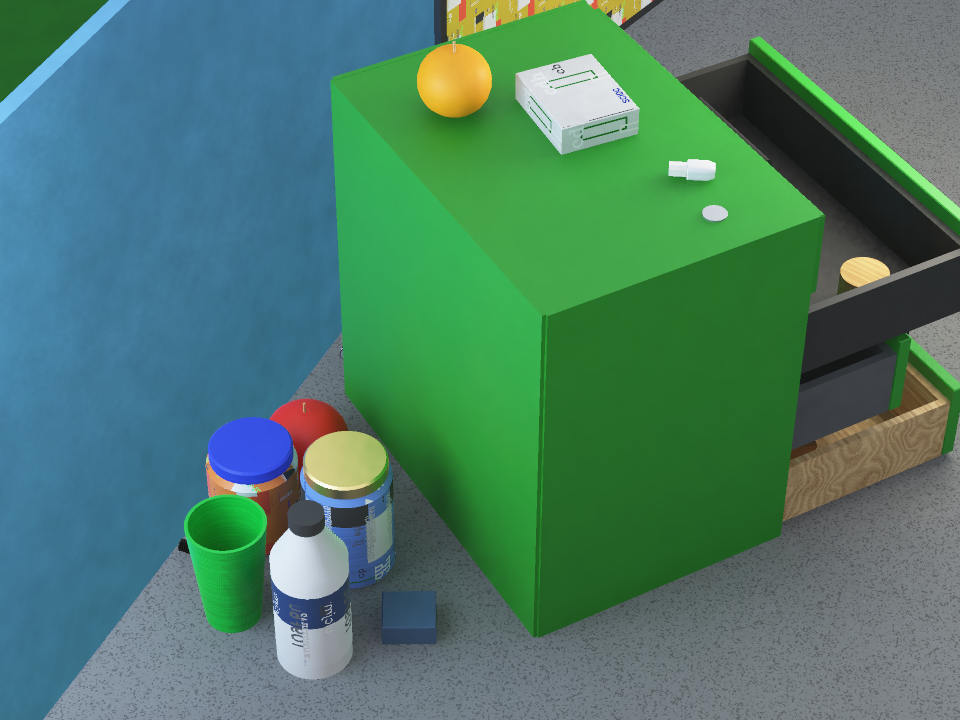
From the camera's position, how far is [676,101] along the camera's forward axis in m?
2.009

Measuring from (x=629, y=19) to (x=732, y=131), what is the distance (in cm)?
55.9

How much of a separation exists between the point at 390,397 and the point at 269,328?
949 millimetres

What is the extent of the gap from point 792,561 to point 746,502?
7.9 cm

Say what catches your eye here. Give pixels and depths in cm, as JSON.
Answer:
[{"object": "jar", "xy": [256, 469], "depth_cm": 204.2}, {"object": "bottle", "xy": [311, 595], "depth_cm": 193.1}]

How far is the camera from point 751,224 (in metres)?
1.881

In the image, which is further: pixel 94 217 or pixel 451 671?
pixel 94 217

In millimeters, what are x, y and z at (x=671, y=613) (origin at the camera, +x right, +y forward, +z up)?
(168, 2058, -222)

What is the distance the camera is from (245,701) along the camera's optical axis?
78.00 inches

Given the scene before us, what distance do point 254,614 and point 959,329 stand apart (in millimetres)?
784

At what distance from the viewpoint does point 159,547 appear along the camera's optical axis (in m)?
2.960

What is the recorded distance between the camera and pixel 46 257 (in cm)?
249.0

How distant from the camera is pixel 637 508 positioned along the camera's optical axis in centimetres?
199.7

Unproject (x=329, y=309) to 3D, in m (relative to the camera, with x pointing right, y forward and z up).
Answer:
(-0.209, 3.259, 0.070)

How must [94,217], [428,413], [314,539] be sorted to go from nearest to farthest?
[314,539]
[428,413]
[94,217]

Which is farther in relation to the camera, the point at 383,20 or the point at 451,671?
the point at 383,20

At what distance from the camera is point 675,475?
1.996 meters

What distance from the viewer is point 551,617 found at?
6.652 feet
